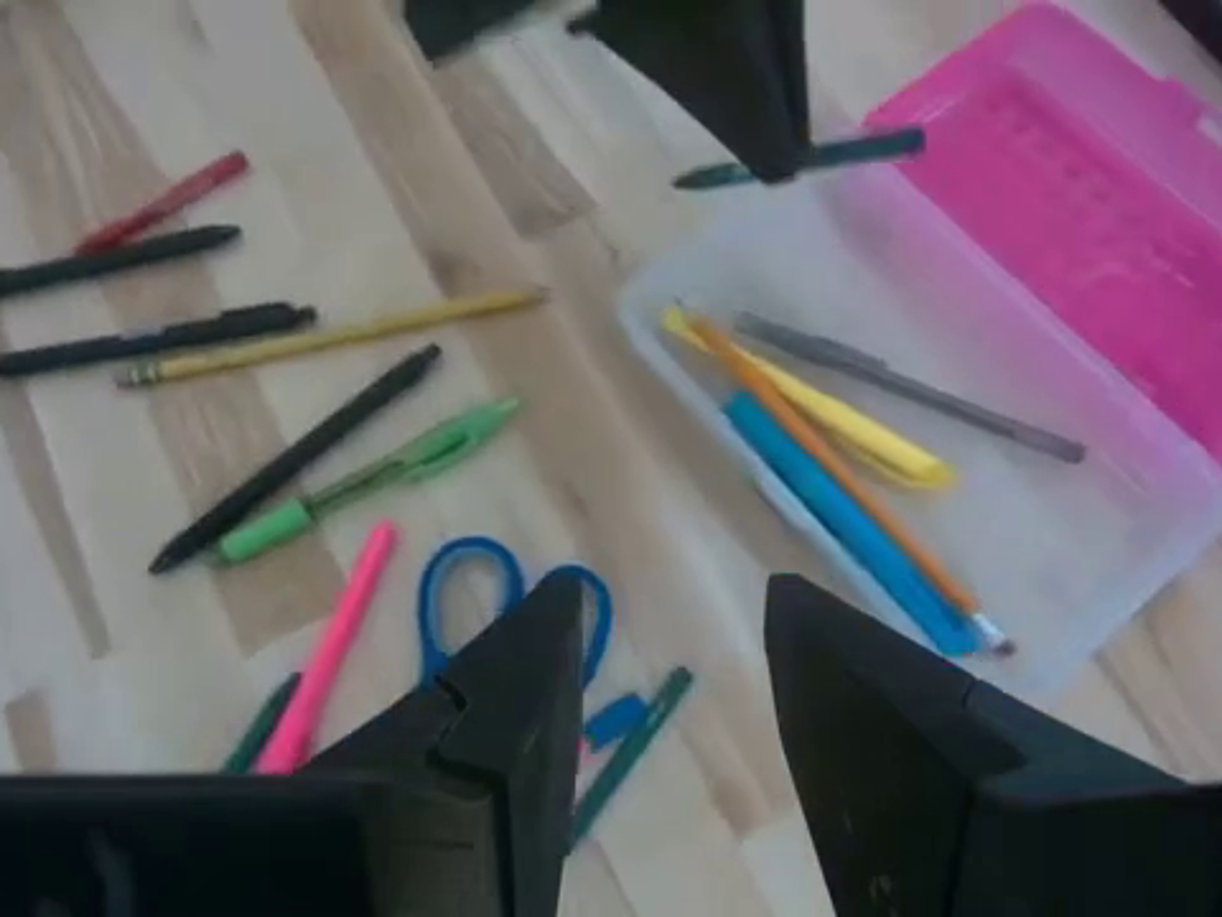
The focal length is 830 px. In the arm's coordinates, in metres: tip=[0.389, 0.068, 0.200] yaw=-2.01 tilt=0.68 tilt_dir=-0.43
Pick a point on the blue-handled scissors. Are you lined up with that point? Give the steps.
Blue-handled scissors: at (469, 548)
Going straight down, the gripper lands at: (628, 694)
Error right in the picture ≈ -0.062 m
Error up in the picture ≈ 0.055 m
Picture right, in the arm's axes = (cos(yaw), sin(yaw)) = (cos(-2.01), sin(-2.01)) = (-0.425, -0.905)
Picture up, in the arm's axes = (-sin(yaw), cos(yaw)) = (0.905, -0.425)
Move = error right × picture right + error up × picture up = -0.062 × (-0.425, -0.905) + 0.055 × (0.905, -0.425) = (0.076, 0.033) m
New position = tip + move = (0.389, 0.068) + (0.076, 0.033) = (0.465, 0.101) m
Length of the move = √(0.076² + 0.033²) = 0.083 m
Lined up (within 0.02 m)? 0.083 ≥ 0.02, so no
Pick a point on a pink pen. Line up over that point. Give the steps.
Pink pen: at (309, 711)
Going straight down, the gripper lands at: (628, 694)
Error right in the picture ≈ -0.118 m
Error up in the picture ≈ -0.008 m
Picture right, in the arm's axes = (cos(yaw), sin(yaw)) = (cos(-2.01), sin(-2.01)) = (-0.425, -0.905)
Picture up, in the arm's axes = (-sin(yaw), cos(yaw)) = (0.905, -0.425)
Move = error right × picture right + error up × picture up = -0.118 × (-0.425, -0.905) + (-0.008) × (0.905, -0.425) = (0.043, 0.110) m
New position = tip + move = (0.389, 0.068) + (0.043, 0.110) = (0.432, 0.178) m
Length of the move = √(0.043² + 0.110²) = 0.118 m
Lined up before the move (within 0.02 m)? 0.118 ≥ 0.02, so no
